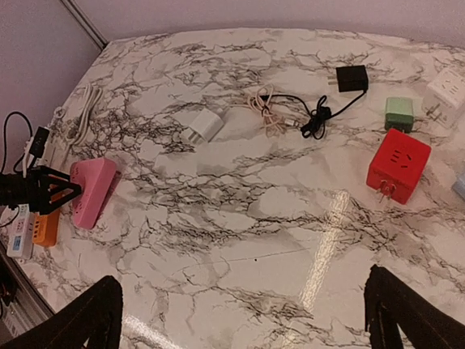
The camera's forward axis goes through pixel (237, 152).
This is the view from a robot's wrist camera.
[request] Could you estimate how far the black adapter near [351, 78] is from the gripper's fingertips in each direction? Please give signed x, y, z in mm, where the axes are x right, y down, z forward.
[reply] (175, -167, 304)
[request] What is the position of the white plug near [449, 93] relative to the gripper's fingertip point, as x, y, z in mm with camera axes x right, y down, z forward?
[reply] (280, -130, 200)
